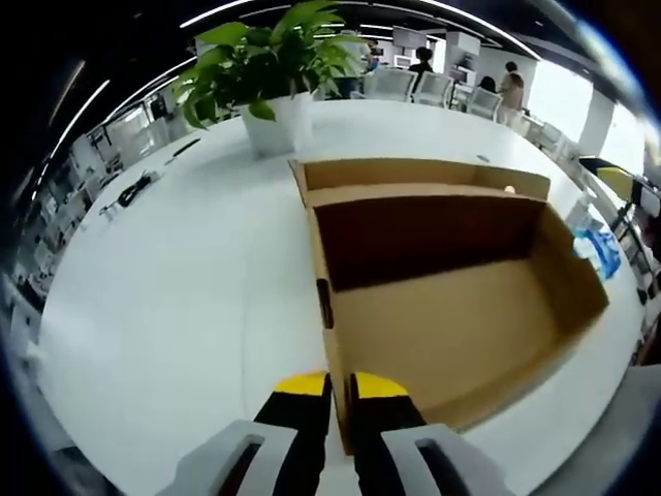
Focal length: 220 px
| lens-to-shoe box at (454, 300) distance | 191 millimeters. |
| the white table at (175, 269) or the spot at (341, 448) in front | The spot at (341, 448). |
| depth at the spot at (350, 163) | 276 millimeters. |
| the spot at (317, 321) camera distance | 200 millimeters. |
| the spot at (202, 147) depth beyond the spot at (359, 229) | 337 millimeters. |
| viewer distance to the spot at (388, 147) | 410 millimeters. |
| camera depth of the spot at (194, 426) | 132 millimeters. |
